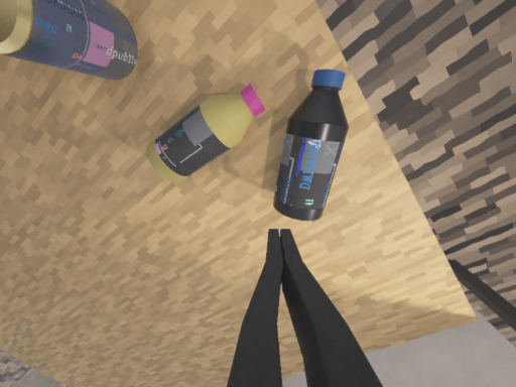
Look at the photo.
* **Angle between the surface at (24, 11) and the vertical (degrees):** 45
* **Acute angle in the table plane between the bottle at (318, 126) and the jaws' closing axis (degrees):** 83
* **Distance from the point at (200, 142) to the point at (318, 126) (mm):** 120
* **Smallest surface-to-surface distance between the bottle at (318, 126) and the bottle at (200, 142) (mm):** 27
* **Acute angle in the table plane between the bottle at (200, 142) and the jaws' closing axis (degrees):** 33
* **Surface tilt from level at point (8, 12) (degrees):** 0
